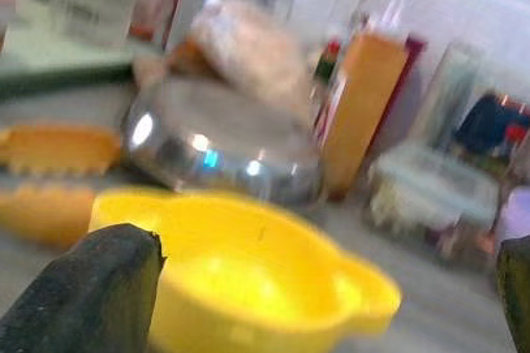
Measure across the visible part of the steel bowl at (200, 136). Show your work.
True size: about 14.7 cm
Endpoints: (124, 125), (320, 154)
Size in pixels = sqrt((320 - 124)^2 + (154 - 125)^2) = 198 px
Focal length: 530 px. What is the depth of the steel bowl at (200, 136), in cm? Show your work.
Depth = focal length * true size / size in pixels = 530 * 14.7 / 198 = 39.3 cm
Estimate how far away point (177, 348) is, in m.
0.21
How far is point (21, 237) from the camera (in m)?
0.27
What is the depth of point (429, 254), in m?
0.44
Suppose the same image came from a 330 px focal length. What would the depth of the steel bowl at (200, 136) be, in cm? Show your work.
Depth = focal length * true size / size in pixels = 330 * 14.7 / 198 = 24.5 cm
